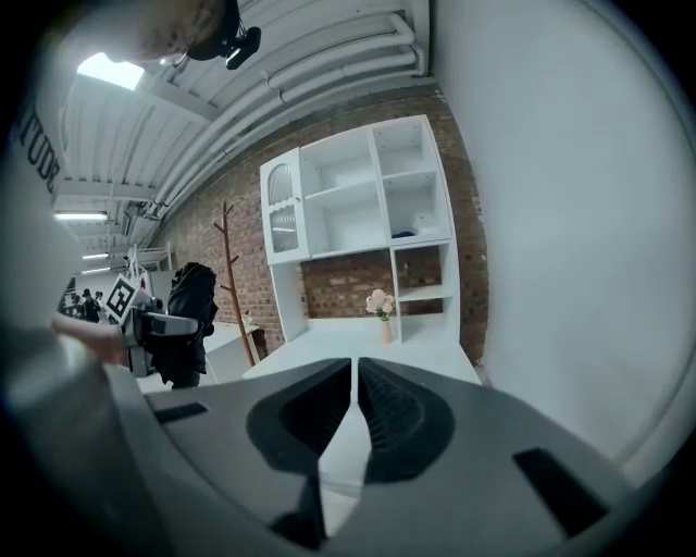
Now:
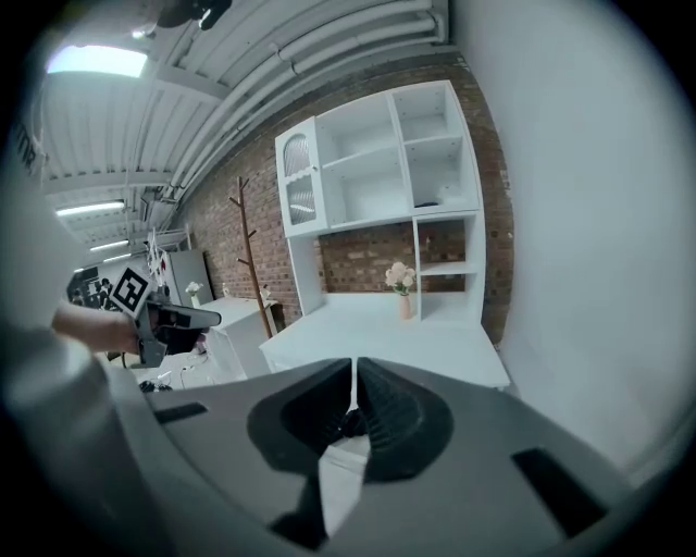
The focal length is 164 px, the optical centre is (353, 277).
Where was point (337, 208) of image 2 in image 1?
[319, 236]
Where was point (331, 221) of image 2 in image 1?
[312, 250]
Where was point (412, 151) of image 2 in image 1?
[389, 184]
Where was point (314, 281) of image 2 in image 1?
[297, 306]
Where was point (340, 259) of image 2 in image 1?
[322, 285]
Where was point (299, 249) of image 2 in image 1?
[281, 275]
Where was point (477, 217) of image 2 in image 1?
[450, 244]
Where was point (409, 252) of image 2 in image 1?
[388, 278]
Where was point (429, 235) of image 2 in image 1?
[406, 261]
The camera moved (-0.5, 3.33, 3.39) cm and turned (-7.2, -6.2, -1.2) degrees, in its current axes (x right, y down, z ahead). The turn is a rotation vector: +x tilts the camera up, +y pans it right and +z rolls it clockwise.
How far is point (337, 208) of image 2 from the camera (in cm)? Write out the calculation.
Same point in image 1: (319, 236)
Lens distortion: small
Without the rotation = (319, 236) rotated by (7.2, 6.2, 1.2) degrees = (337, 214)
Shift in y = 214 − 208 = 6 px, too small to triangulate
Depth ≈ 88.8 cm
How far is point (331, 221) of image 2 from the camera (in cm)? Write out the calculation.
Same point in image 1: (312, 250)
Lens distortion: small
Without the rotation = (312, 250) rotated by (7.2, 6.2, 1.2) degrees = (330, 228)
Shift in y = 228 − 221 = 7 px, too small to triangulate
Depth ≈ 82.0 cm
